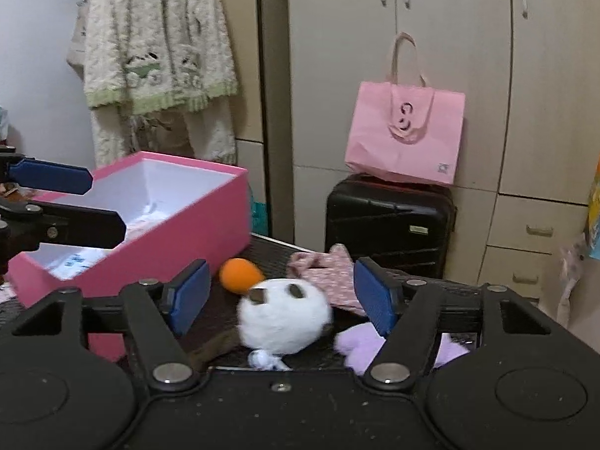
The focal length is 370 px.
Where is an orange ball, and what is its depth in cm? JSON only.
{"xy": [240, 274], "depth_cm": 39.6}
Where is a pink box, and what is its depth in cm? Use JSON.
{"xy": [193, 205], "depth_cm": 38.5}
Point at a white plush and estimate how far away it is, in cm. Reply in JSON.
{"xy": [284, 324], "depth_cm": 30.2}
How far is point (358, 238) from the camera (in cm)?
101.1
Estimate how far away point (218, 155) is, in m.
1.463
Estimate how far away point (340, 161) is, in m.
1.209
